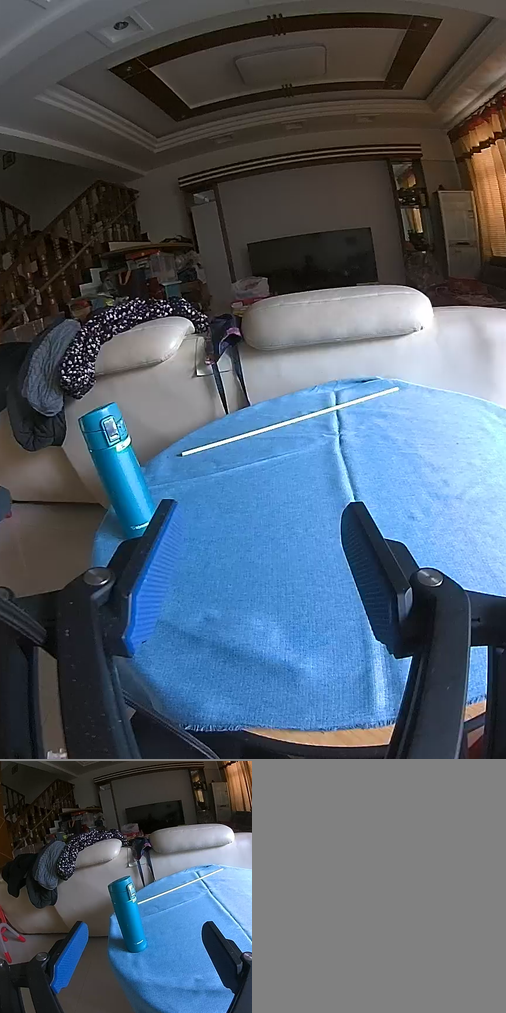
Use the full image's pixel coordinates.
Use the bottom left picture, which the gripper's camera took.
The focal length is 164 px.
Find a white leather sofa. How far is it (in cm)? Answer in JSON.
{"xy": [171, 861], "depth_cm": 93.3}
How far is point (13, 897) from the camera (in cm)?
107.6
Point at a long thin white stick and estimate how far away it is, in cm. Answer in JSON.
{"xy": [180, 885], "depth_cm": 78.1}
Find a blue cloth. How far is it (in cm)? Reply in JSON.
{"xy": [237, 923], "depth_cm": 45.9}
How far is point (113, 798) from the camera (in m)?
4.230
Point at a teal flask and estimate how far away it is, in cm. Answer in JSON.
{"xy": [128, 913], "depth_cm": 38.2}
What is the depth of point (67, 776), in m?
3.546
